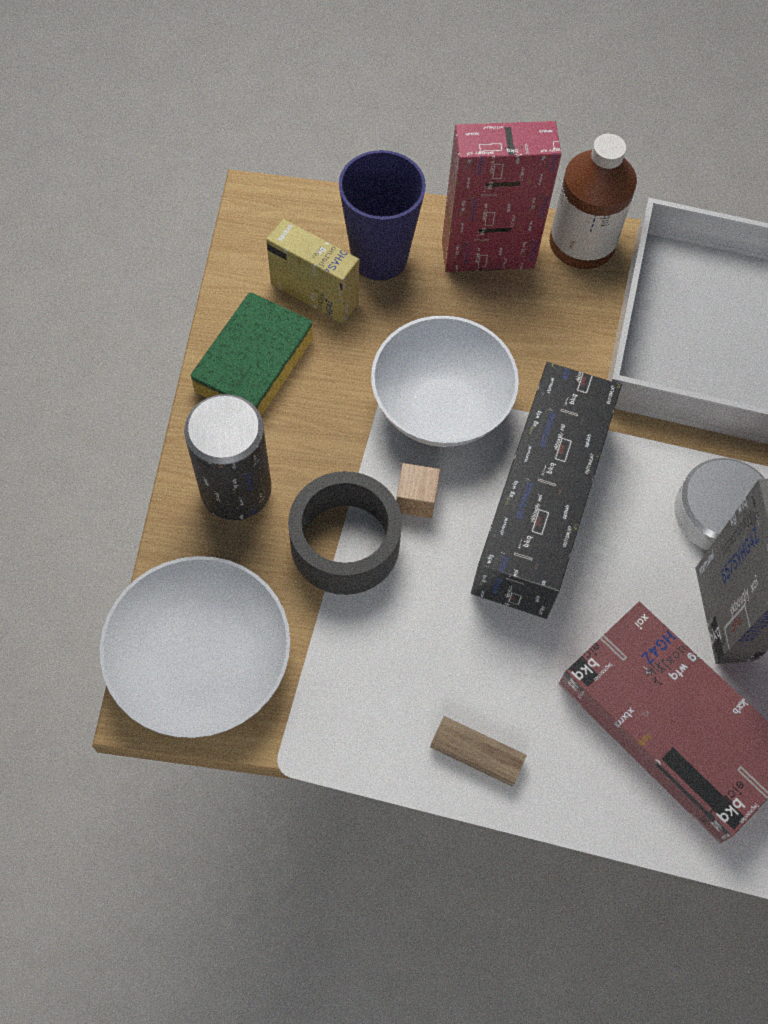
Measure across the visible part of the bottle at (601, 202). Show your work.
Actual span ~ 6.7 cm
Opposite edges: (560, 191), (628, 210)
Apparent span = sqrt((628 - 560)**2 + (210 - 191)**2) = 71 px
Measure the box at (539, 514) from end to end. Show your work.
Actual span ~ 22.3 cm
Opposite edges: (509, 606), (586, 374)
Apparent span = sqrt((586 - 509)**2 + (606 - 374)**2) = 244 px
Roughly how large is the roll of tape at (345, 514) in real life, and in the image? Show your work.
Actual span ~ 10.9 cm
Opposite edges: (345, 471), (345, 594)
Apparent span = 594 - 471 = 123 px
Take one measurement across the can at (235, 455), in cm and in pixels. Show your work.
Actual span ~ 6.3 cm
Opposite edges: (192, 464), (266, 450)
Apparent span = sqrt((266 - 192)**2 + (464 - 450)**2) = 75 px
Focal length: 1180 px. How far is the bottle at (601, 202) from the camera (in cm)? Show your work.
Distance = focal length * actual span / apparent span = 1180 * 6.7 / 71 = 111.4 cm
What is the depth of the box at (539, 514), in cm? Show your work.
Distance = focal length * actual span / apparent span = 1180 * 22.3 / 244 = 107.8 cm
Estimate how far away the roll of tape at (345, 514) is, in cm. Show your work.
Distance = focal length * actual span / apparent span = 1180 * 10.9 / 123 = 104.6 cm
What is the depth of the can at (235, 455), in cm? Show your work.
Distance = focal length * actual span / apparent span = 1180 * 6.3 / 75 = 99.1 cm
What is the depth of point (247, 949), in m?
1.629
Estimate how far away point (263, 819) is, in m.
1.702
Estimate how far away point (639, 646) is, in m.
0.998
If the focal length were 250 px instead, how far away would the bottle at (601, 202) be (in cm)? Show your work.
Distance = focal length * actual span / apparent span = 250 * 6.7 / 71 = 23.6 cm
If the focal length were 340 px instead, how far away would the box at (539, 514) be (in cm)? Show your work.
Distance = focal length * actual span / apparent span = 340 * 22.3 / 244 = 31.1 cm
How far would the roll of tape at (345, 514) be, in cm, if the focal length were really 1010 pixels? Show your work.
Distance = focal length * actual span / apparent span = 1010 * 10.9 / 123 = 89.5 cm
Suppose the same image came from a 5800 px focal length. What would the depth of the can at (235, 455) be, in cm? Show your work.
Distance = focal length * actual span / apparent span = 5800 * 6.3 / 75 = 487.2 cm
